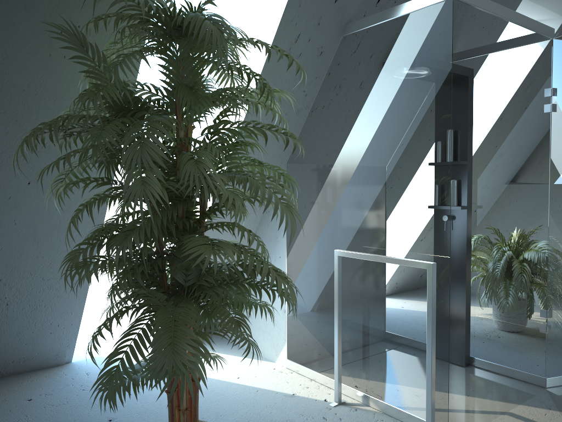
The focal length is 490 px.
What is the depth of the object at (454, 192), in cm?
324.6
